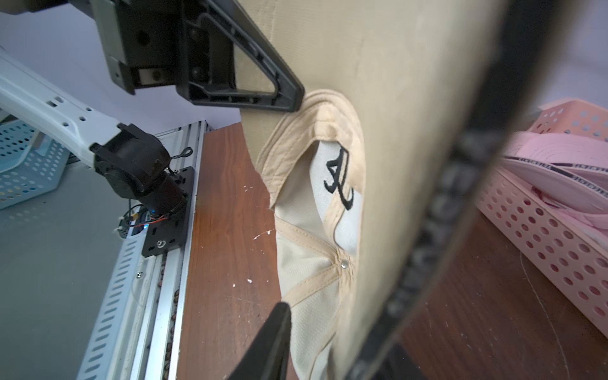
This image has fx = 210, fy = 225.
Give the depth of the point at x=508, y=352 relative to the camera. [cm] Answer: 22.4 centimeters.
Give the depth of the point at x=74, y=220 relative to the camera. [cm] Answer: 45.8 centimeters.
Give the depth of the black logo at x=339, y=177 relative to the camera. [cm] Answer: 13.3 centimeters.
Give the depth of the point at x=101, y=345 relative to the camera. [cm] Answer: 29.3 centimeters.
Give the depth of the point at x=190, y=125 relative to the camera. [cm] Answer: 63.5 centimeters.
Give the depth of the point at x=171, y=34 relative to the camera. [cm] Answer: 12.6 centimeters.
